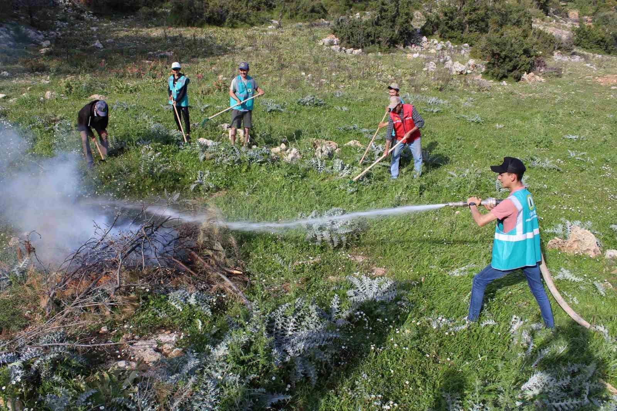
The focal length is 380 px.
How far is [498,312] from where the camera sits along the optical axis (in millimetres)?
4746

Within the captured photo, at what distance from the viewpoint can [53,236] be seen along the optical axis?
5.70 meters

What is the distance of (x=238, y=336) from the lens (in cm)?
388

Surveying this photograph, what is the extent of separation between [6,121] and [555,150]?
14.5 meters

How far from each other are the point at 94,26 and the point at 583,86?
2729 centimetres

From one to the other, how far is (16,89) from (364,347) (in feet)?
47.6

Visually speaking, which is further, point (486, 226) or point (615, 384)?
point (486, 226)

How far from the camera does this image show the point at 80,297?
4328 mm

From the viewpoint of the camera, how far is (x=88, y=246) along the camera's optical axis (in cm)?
509

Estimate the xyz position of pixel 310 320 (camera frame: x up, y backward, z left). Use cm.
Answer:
(-128, -428, -2)

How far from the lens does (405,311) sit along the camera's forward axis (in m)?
4.67

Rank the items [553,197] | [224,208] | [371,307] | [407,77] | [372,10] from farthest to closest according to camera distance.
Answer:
[372,10]
[407,77]
[553,197]
[224,208]
[371,307]

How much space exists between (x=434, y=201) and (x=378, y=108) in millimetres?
6997

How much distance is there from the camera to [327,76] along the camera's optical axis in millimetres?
17250

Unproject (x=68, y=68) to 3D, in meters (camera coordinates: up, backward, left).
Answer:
(5.48, -15.25, 9.59)

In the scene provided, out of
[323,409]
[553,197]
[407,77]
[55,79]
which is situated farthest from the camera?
[407,77]

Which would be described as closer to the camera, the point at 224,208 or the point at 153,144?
the point at 224,208

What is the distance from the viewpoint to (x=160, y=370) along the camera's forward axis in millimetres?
3574

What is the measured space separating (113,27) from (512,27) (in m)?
24.4

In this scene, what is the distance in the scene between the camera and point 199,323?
4305 millimetres

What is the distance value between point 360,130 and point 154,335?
8026 millimetres

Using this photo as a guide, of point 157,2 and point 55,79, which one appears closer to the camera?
point 55,79

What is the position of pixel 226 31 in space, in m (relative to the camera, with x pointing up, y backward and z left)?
(11.21, -24.69, 5.29)
